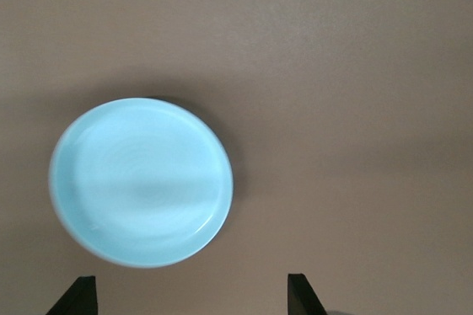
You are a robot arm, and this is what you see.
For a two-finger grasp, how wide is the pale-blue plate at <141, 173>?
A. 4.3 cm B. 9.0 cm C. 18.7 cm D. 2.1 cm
C
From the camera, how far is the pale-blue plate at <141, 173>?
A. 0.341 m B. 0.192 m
A
